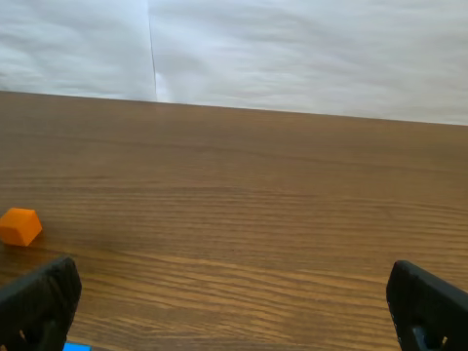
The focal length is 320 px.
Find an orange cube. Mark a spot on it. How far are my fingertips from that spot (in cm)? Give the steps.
Where the fingertips would meet: at (233, 276), depth: about 9.9 cm
Orange cube: at (18, 225), depth: about 31.2 cm
Ahead = object depth - fingertip depth = 31.2 - 9.9 = 21.3 cm
Right of the fingertips: about -21.1 cm
Down from the fingertips: about 1.6 cm
Distance = sqrt(ahead^2 + right^2 + down^2) = sqrt(21.3^2 + (-21.1)^2 + 1.6^2) = 30.0 cm
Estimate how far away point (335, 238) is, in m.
0.343
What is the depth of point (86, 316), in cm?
25.9
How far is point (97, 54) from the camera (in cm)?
60.5
